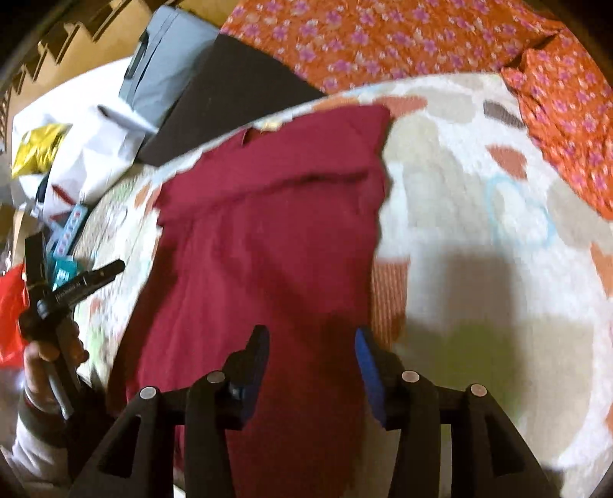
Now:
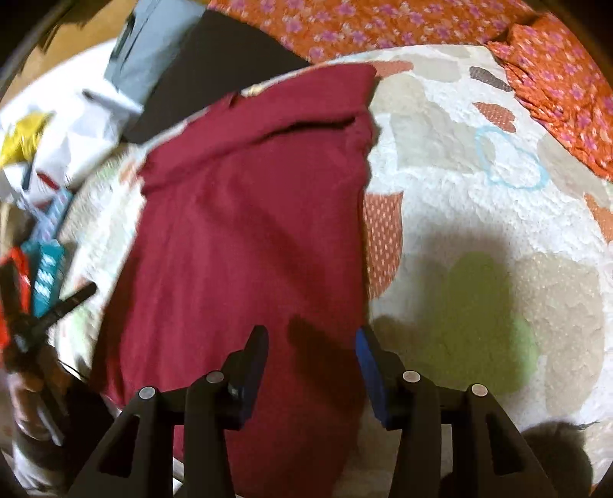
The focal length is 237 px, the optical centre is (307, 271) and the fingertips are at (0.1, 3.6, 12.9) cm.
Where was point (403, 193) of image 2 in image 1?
[410, 257]
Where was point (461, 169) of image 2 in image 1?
[469, 228]
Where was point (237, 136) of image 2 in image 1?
[251, 182]
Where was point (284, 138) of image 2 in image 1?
[298, 189]
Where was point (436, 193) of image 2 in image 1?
[442, 257]
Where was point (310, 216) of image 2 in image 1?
[322, 278]
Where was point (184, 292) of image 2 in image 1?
[201, 338]
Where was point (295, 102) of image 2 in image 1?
[310, 150]
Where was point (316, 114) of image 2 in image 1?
[329, 168]
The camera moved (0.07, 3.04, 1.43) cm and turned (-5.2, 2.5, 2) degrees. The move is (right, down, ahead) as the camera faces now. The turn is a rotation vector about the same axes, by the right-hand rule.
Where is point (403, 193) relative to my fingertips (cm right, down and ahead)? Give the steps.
In image 1: (410, 257)
Lens distortion: too large to triangulate
Estimated depth: about 17.0 cm
Right of the camera: about 7.6 cm
Down from the camera: about -6.2 cm
Offset = (right, down, depth) - fingertips = (7.6, -6.2, 17.0) - (0.1, 3.6, 12.9) = (7.5, -9.8, 4.1) cm
Between the fingers? no
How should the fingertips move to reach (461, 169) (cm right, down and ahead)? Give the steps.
In image 1: (469, 228)
Lens distortion: too large to triangulate
Estimated depth: about 16.1 cm
Right of the camera: about 13.5 cm
Down from the camera: about -8.9 cm
Offset = (right, down, depth) - fingertips = (13.5, -8.9, 16.1) - (0.1, 3.6, 12.9) = (13.4, -12.5, 3.2) cm
Between the fingers? no
